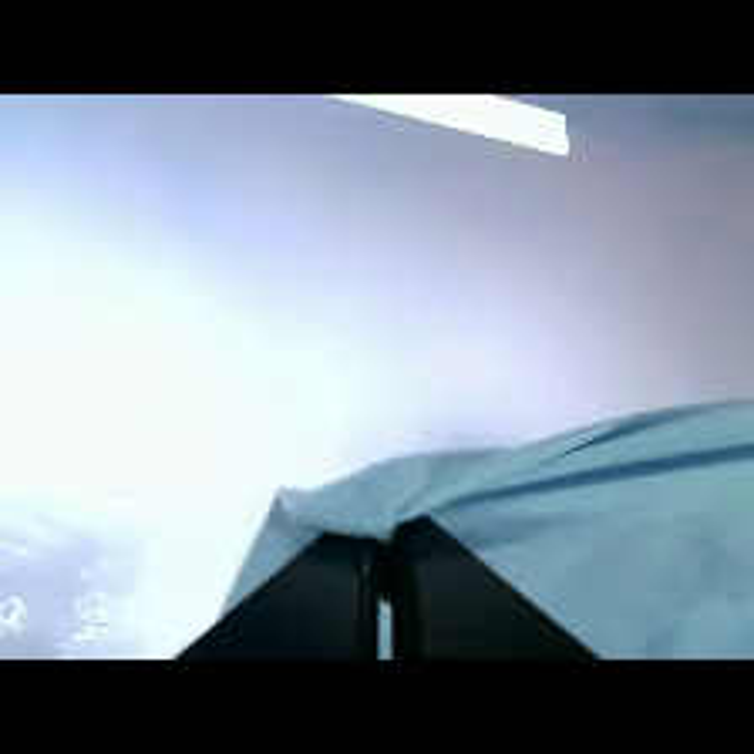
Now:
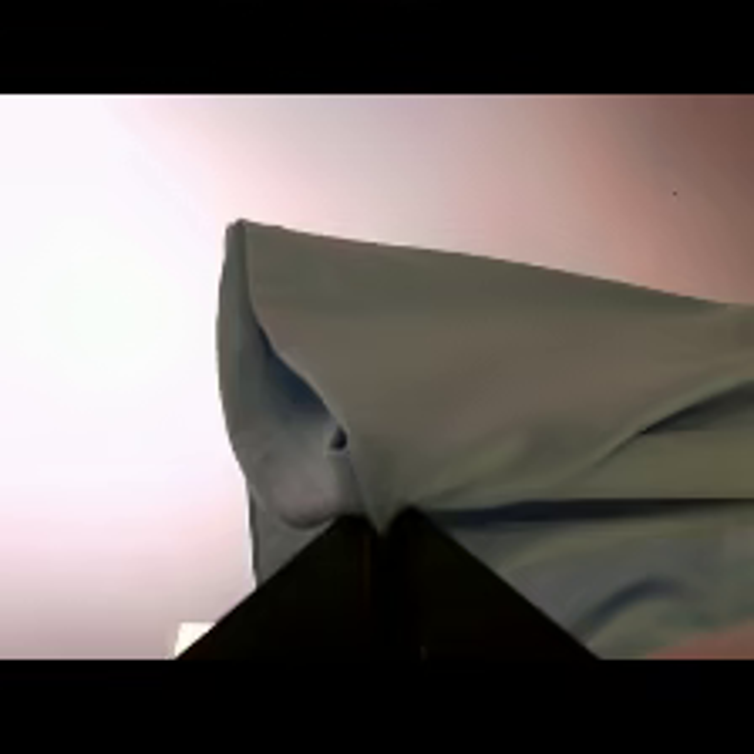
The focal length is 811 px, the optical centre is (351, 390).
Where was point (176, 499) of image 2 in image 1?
[116, 495]
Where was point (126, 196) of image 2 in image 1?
[67, 292]
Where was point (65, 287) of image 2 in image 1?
[27, 351]
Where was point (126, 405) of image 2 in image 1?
[74, 427]
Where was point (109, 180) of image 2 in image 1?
[55, 282]
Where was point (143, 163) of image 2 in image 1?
[78, 271]
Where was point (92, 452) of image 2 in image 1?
[50, 461]
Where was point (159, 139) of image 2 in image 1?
[89, 256]
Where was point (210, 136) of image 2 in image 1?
[124, 251]
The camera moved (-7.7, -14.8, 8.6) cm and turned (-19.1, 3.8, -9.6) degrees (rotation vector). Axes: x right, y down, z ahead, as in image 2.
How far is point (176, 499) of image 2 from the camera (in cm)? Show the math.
In image 1: (116, 495)
Lens distortion: small
Without the rotation = (116, 495) rotated by (19.1, -3.8, 9.6) degrees = (59, 174)
Parallax in y = 174 - 499 = -325 px
Pixels from centre = 174 - 390 = -216 px
Depth = (focal length * move down - pixels from centre * move ahead) / parallax = (811 * (-14.8) - (-216) * 8.6) / (-325) = (-12002.8 - (-1857.6)) / (-325) = -10145.2 / (-325) = 31.2 cm
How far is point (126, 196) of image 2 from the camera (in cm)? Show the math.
In image 1: (67, 292)
Lens distortion: small
Without the rotation = (67, 292) rotated by (19.1, -3.8, 9.6) degrees = (16, -72)
Parallax in y = -72 - 196 = -268 px
Pixels from centre = -72 - 390 = -462 px
Depth = (focal length * move down - pixels from centre * move ahead) / parallax = (811 * (-14.8) - (-462) * 8.6) / (-268) = (-12002.8 - (-3973.2)) / (-268) = -8029.6 / (-268) = 30.0 cm
